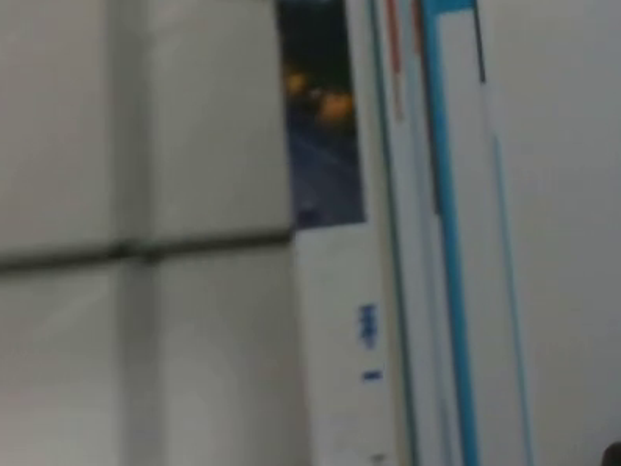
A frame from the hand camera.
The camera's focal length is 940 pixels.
the surface at (147, 147) depth from viewpoint (centimeters):
18.4
depth reading for the surface at (271, 219) (centimeters):
20.7
distance from the surface at (147, 147) to the surface at (271, 219) (centimeters):
3.5
